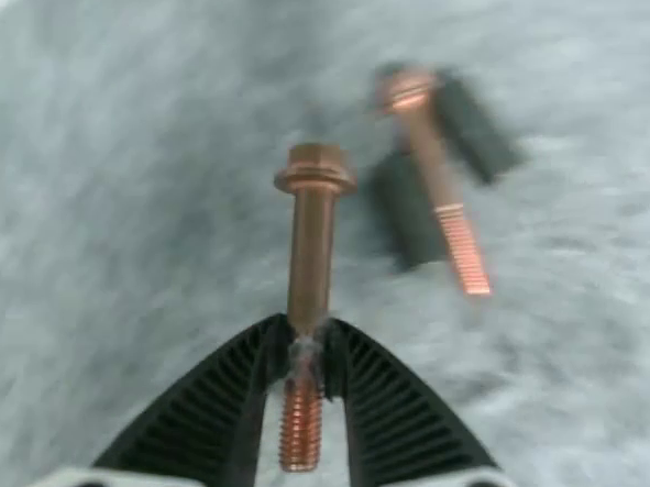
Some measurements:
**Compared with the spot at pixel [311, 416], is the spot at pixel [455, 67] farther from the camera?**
yes

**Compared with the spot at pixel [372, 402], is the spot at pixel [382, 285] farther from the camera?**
yes

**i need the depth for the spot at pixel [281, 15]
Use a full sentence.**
In this image, the depth of the spot at pixel [281, 15] is roughly 16.7 cm.

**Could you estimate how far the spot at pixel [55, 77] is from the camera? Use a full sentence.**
The spot at pixel [55, 77] sits 15.8 cm from the camera.

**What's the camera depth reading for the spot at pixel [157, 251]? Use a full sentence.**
In camera coordinates, the spot at pixel [157, 251] has a depth of 15.2 cm.

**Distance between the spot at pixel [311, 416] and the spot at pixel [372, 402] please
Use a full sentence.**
The straight-line distance between the spot at pixel [311, 416] and the spot at pixel [372, 402] is 2.2 cm.

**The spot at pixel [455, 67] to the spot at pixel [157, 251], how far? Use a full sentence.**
Going straight from the spot at pixel [455, 67] to the spot at pixel [157, 251] covers 11.6 cm.

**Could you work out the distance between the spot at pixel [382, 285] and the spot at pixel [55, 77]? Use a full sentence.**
Going straight from the spot at pixel [382, 285] to the spot at pixel [55, 77] covers 12.2 cm.

